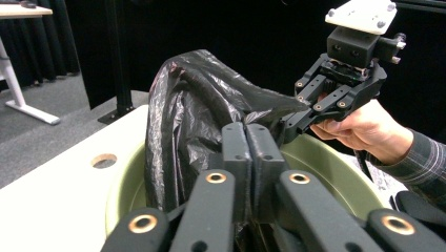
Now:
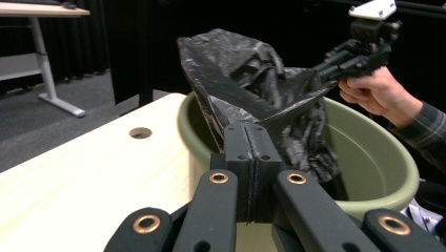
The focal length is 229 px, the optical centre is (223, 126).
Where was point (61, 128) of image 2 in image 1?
[33, 138]
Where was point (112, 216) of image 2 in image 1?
out of view
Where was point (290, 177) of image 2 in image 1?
on the gripper
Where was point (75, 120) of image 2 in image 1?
[48, 128]
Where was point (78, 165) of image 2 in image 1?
[26, 210]
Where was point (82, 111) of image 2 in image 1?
[55, 118]
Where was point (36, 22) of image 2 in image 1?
out of view
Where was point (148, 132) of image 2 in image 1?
[113, 158]
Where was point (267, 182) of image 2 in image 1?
on the gripper
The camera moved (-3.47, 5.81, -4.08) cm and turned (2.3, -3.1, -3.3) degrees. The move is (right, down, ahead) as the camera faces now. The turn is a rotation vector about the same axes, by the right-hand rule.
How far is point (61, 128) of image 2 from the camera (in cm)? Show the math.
In image 1: (33, 138)
Lens distortion: small
Corrected for the turn = (33, 138) rotated by (-2.3, 3.1, 3.3) degrees = (52, 136)
Parallax in x = 52 - 61 = -9 px, too small to triangulate
Estimated depth ≈ 157.1 cm
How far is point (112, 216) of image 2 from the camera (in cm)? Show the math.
In image 1: out of view, so can't triangulate
Estimated depth ≈ 32.4 cm
